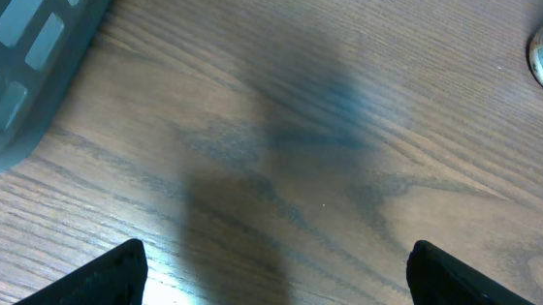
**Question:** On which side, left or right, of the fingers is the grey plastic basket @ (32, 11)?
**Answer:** In the photo, the grey plastic basket @ (32, 11) is found to the left of the gripper.

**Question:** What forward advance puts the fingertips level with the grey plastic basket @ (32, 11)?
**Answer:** Looking down the gripper's axis, the fingertips are behind the grey plastic basket @ (32, 11) by 7.2 cm.

